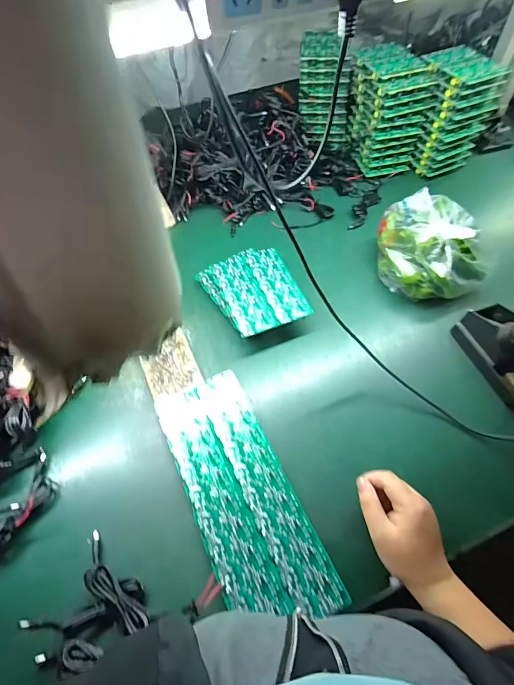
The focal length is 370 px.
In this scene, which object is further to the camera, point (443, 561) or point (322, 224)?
point (322, 224)

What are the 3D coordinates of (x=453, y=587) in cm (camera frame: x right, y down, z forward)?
(21.3, 26.6, 40.3)

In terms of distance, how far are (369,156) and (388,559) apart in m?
0.792

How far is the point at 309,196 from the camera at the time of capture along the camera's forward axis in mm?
833

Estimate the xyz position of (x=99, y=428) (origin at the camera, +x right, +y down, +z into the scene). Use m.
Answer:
(-0.240, 0.131, 0.568)

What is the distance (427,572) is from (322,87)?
0.906 m

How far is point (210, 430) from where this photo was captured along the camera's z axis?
534mm

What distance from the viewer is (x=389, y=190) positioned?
2.759 feet

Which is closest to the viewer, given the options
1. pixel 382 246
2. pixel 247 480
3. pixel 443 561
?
pixel 443 561

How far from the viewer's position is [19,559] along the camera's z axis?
0.472m

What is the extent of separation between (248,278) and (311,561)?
1.440ft

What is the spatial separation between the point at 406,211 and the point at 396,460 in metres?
0.436

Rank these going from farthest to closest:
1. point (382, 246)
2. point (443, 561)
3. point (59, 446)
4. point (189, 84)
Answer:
1. point (189, 84)
2. point (382, 246)
3. point (59, 446)
4. point (443, 561)

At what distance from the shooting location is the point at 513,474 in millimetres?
516

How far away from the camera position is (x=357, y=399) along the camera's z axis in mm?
585

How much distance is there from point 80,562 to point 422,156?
0.998 meters

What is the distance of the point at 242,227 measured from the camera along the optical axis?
0.795 meters

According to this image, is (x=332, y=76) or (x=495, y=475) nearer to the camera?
(x=495, y=475)

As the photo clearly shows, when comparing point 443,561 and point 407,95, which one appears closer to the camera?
point 443,561

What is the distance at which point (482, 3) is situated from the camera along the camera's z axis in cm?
109.1

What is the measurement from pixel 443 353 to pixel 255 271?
13.59 inches

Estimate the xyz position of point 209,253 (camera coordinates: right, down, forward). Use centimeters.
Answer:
(-9.8, -18.5, 77.3)

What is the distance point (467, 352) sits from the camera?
0.607 meters
